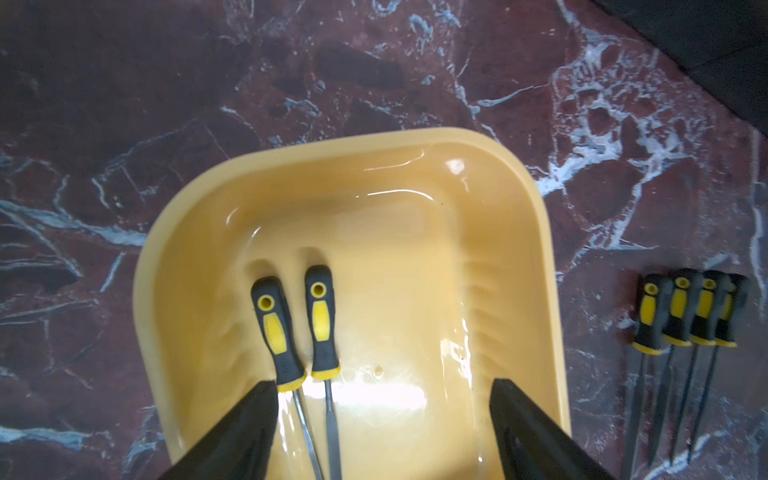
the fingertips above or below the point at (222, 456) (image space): above
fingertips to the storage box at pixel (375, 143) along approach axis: 4.4 centimeters
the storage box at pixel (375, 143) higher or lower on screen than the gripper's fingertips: higher
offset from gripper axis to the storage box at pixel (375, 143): left 0.3 centimeters / up 7.2 centimeters
